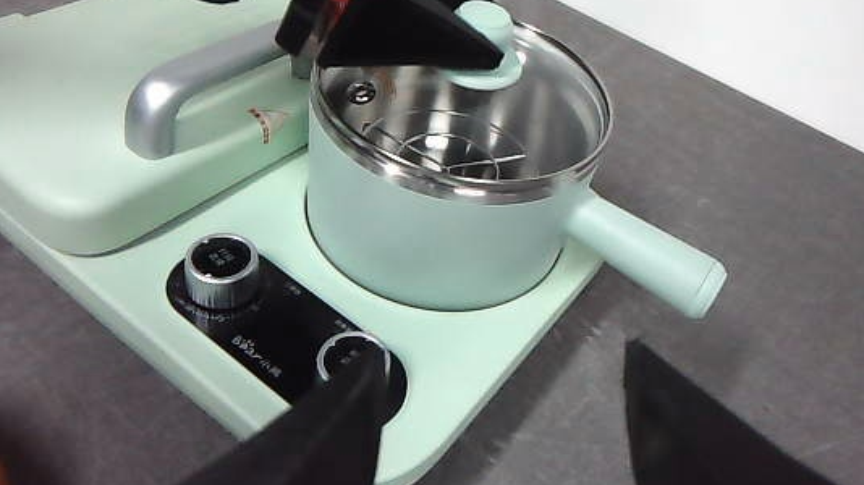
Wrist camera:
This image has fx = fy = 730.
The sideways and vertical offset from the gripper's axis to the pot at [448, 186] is 2.5 cm to the left and 4.3 cm down.
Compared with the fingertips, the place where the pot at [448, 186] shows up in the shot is higher.
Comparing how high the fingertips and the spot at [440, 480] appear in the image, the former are higher.
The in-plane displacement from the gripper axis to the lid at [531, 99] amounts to 1.6 cm to the right and 3.1 cm down.
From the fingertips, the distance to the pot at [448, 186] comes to 20.6 cm.
